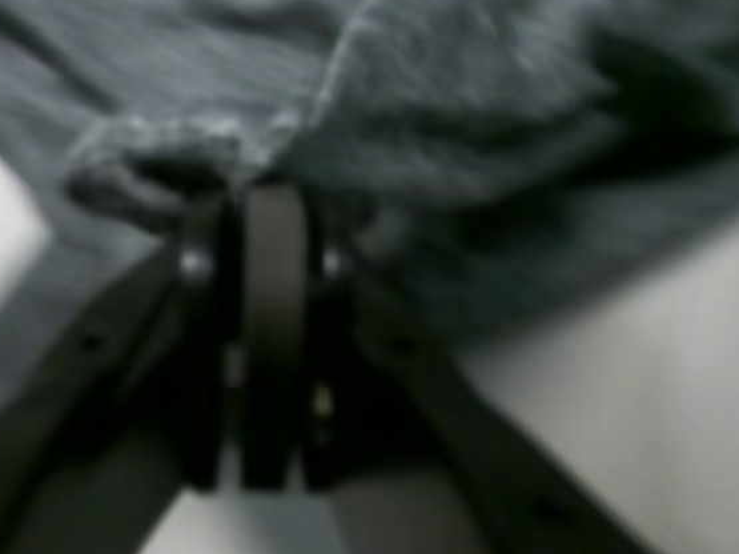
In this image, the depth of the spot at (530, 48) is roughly 19 cm.
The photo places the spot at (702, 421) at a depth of 19 cm.
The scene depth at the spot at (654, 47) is 19 cm.
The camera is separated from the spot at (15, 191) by 21 cm.
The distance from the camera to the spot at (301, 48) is 21 cm.
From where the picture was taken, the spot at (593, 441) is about 19 cm away.
